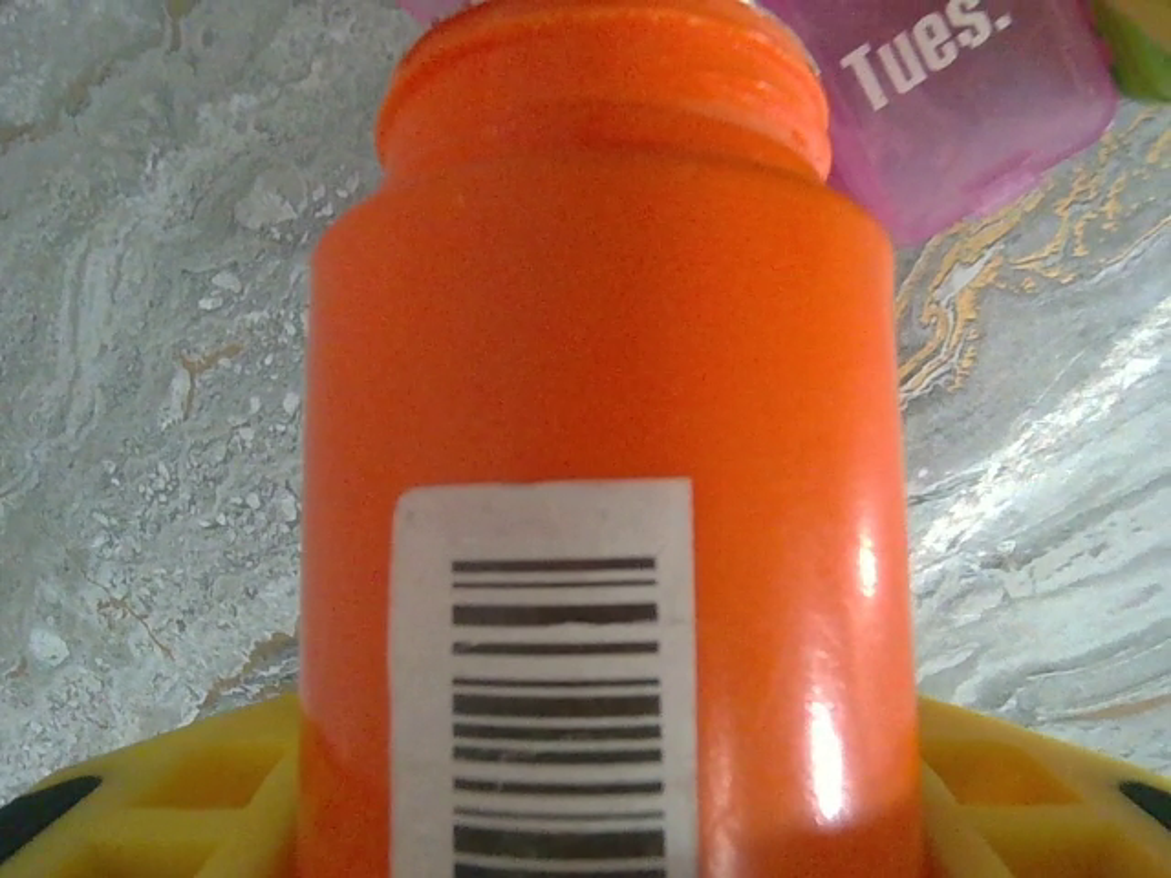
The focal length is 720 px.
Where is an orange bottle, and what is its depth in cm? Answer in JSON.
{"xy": [593, 364], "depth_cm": 5.6}
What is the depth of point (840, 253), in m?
0.063
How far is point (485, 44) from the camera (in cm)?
6.4
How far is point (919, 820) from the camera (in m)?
0.064
